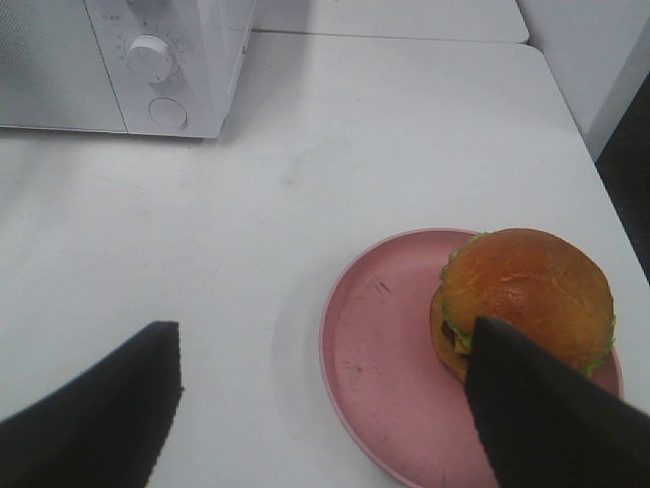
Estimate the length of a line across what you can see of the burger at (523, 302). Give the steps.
Actual span ≈ 11.7 cm
Opposite edges: (430, 307), (613, 299)
Span in pixels = √((613 - 430)² + (307 - 299)²) = 183 px
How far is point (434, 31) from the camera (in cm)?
70.2
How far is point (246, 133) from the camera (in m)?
0.55
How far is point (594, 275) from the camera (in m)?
0.29
